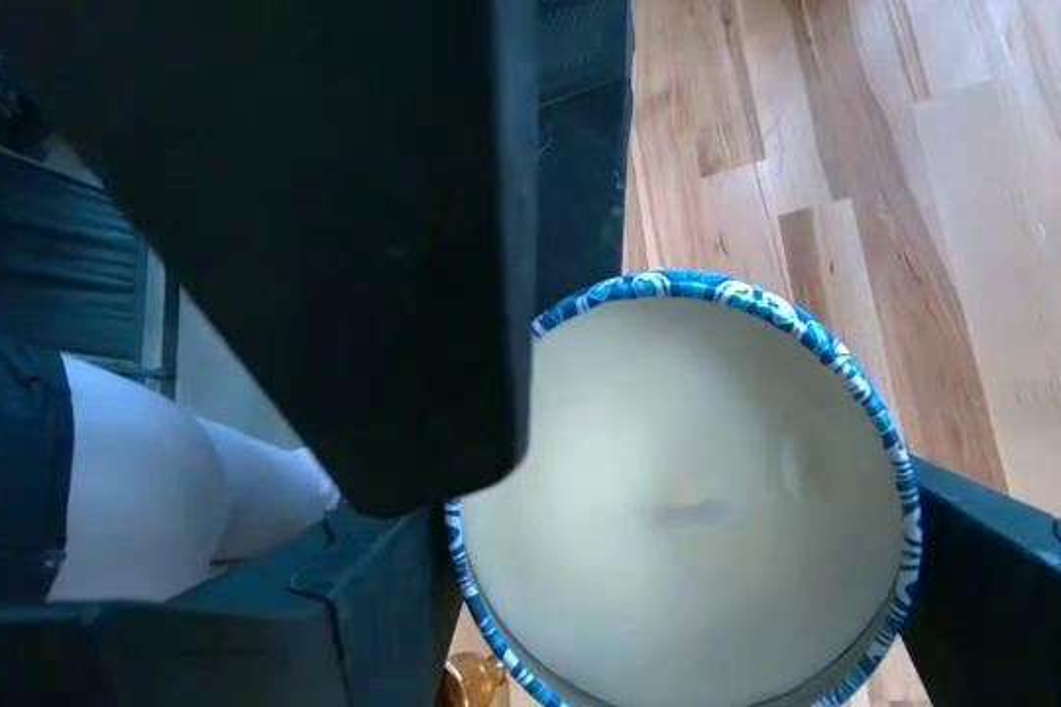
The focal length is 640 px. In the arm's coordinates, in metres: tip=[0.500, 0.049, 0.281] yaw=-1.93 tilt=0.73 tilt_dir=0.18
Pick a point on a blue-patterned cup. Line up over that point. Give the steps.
Blue-patterned cup: pixel (686, 489)
Where the gripper would land: (679, 463)
Gap right in the image ≈ 0.004 m
Gap up in the image ≈ -0.005 m
Image right, in the arm's axes = (cos(yaw), sin(yaw)) = (cos(-1.93), sin(-1.93)) = (-0.352, -0.936)
Image up, in the arm's axes = (-sin(yaw), cos(yaw)) = (0.936, -0.352)
Move = gap right × image right + gap up × image up = 0.004 × (-0.352, -0.936) + (-0.005) × (0.936, -0.352) = (-0.006, -0.002) m
Target = tip + move = (0.500, 0.049) + (-0.006, -0.002) = (0.494, 0.047) m
Distance to move = √((-0.006)² + (-0.002)²) = 0.006 m
Lined up before moving (within 0.02 m)? 0.006 < 0.02, so yes
